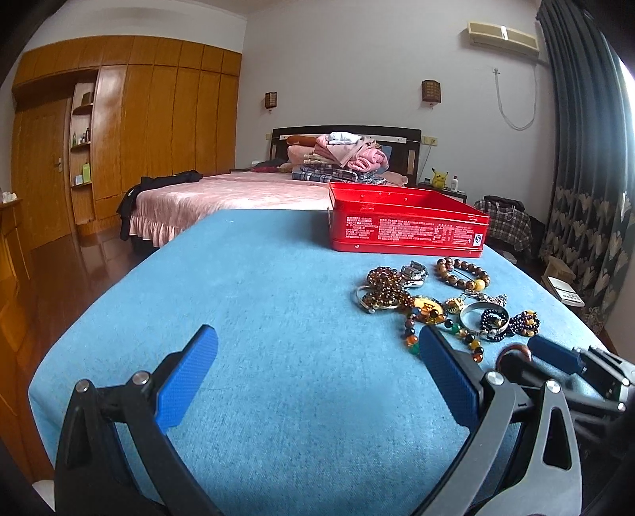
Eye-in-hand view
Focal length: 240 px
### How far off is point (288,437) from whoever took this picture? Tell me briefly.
9.6 centimetres.

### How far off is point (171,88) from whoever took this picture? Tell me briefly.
215.9 centimetres.

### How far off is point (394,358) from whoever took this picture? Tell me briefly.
15.0 centimetres.

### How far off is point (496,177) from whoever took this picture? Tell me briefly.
184.2 centimetres.

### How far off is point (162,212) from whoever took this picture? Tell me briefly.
110.1 centimetres.

